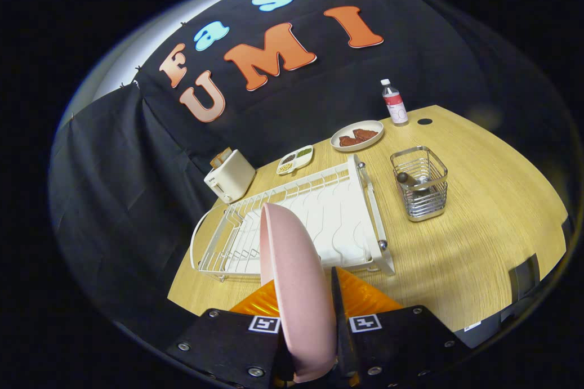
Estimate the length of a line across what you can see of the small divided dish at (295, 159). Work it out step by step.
True size ~ 16.1 cm
Edges: (276, 169), (314, 152)
Size in the image = sqrt((314 - 276)**2 + (169 - 152)**2) = 42 px
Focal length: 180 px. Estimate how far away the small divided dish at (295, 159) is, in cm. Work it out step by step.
Distance from the camera = focal length * true size / size in the image = 180 * 16.1 / 42 = 69.0 cm
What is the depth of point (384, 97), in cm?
49.1
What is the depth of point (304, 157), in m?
0.660
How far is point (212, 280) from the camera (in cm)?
41.8
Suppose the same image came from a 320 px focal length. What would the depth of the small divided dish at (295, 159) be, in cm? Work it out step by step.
Distance from the camera = focal length * true size / size in the image = 320 * 16.1 / 42 = 122.7 cm
